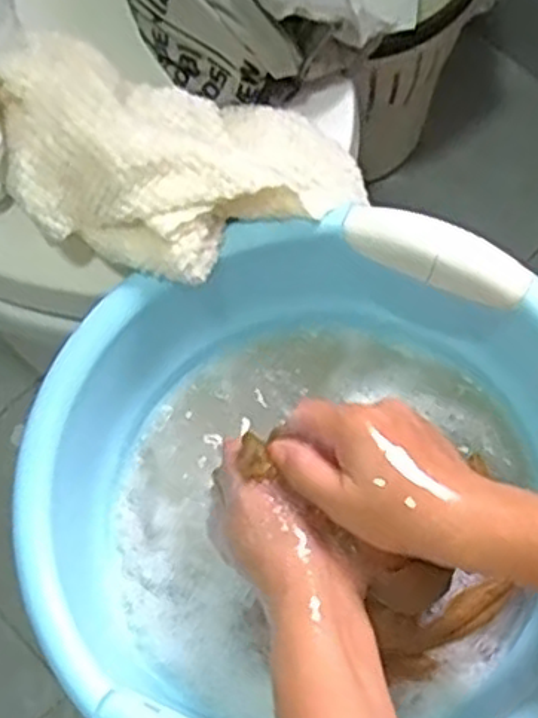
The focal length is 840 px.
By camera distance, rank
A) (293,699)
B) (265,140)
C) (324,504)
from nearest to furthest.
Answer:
(293,699)
(324,504)
(265,140)

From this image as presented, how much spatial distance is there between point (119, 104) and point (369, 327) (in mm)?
207

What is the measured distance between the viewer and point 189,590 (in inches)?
19.88

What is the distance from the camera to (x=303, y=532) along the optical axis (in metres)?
0.423

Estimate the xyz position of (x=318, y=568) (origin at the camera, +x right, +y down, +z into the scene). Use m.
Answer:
(0.025, 0.107, 0.414)

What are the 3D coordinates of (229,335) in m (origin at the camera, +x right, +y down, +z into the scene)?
(-0.026, -0.013, 0.579)

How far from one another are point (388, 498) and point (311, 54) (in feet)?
0.971

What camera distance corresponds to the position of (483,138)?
1088 mm

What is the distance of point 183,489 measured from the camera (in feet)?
1.791

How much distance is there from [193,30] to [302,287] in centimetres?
16.3

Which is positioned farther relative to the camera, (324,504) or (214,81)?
(214,81)

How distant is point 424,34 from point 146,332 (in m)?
0.437

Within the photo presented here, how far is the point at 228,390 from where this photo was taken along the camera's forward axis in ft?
1.900

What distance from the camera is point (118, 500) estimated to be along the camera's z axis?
0.549 metres

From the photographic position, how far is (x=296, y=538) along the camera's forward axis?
419mm

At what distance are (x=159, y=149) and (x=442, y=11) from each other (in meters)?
0.435

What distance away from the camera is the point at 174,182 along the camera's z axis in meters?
0.497

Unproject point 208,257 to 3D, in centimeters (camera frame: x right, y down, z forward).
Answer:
(-3.5, -5.5, 51.3)

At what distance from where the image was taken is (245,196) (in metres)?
0.504

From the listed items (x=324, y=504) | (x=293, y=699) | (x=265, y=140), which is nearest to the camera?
(x=293, y=699)

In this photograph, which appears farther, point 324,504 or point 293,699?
point 324,504

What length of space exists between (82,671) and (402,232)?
1.017 ft
